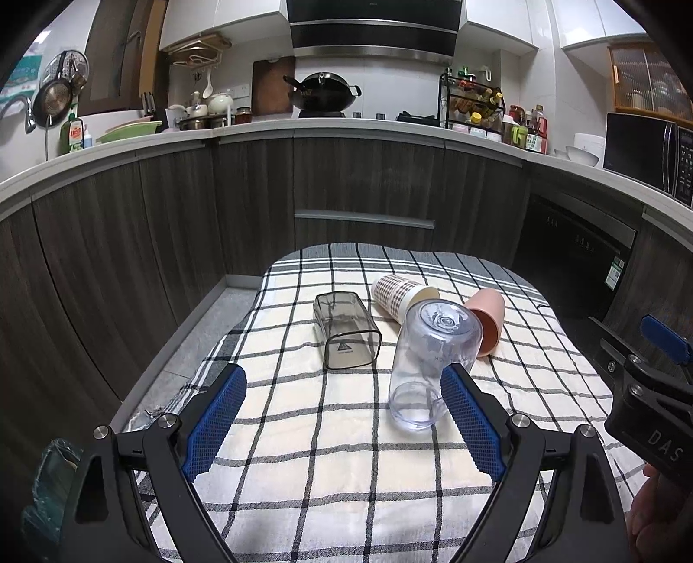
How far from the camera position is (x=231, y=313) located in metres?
1.161

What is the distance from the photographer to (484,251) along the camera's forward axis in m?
1.063

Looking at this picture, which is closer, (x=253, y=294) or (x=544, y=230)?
(x=544, y=230)

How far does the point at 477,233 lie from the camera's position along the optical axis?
1.026 metres

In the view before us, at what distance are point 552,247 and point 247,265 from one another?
1.320m

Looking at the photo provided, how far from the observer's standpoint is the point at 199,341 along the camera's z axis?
99.2 centimetres

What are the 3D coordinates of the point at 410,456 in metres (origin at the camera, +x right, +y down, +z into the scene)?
(0.062, 0.154, 0.213)

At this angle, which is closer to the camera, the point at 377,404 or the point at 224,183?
the point at 377,404

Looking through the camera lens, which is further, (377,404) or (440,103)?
(440,103)

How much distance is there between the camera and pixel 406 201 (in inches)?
39.50

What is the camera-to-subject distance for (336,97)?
3.184ft

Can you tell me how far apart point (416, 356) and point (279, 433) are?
0.502 ft

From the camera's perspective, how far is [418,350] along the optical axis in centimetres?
19.1

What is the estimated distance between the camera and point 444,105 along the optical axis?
3.619 ft

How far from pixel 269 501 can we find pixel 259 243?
1.134 meters

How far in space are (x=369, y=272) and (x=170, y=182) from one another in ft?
2.593

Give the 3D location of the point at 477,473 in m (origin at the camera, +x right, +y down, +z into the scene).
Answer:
(0.127, 0.173, 0.190)
